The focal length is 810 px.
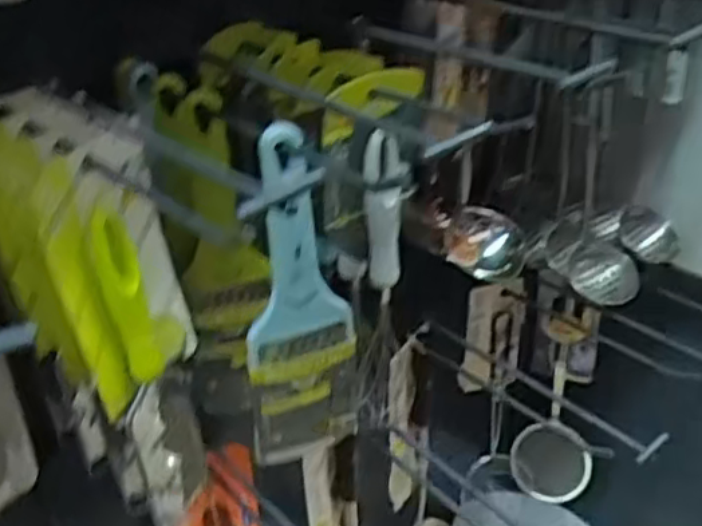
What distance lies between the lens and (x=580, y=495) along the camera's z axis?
4.057 feet

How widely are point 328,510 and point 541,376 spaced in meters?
0.506

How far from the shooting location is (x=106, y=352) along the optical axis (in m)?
0.476

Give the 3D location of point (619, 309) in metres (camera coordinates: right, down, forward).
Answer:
(0.273, 0.047, 0.850)

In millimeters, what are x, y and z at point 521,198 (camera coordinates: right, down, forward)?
(244, -93, 1183)

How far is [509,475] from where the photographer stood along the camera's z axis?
1.201 meters

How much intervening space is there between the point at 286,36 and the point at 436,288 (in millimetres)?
326

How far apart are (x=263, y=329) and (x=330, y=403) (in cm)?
10.0

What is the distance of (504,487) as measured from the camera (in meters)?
1.211

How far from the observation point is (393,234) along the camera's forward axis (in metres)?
0.542

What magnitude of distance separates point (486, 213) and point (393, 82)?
32.3cm

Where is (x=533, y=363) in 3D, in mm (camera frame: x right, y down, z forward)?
(264, 145, 1209)

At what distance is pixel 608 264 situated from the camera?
0.864 meters

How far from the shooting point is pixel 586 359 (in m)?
1.168

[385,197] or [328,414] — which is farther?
[328,414]

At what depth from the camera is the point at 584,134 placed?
91.1 cm

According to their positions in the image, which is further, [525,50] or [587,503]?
[587,503]

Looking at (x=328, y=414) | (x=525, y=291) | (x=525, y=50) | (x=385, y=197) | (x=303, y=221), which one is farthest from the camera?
(x=525, y=291)

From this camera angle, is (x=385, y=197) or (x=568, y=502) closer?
(x=385, y=197)

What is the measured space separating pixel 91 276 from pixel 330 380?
0.181m

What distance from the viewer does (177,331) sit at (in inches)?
20.65

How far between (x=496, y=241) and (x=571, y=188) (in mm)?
233

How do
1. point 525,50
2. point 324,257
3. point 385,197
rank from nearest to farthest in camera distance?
point 385,197
point 324,257
point 525,50
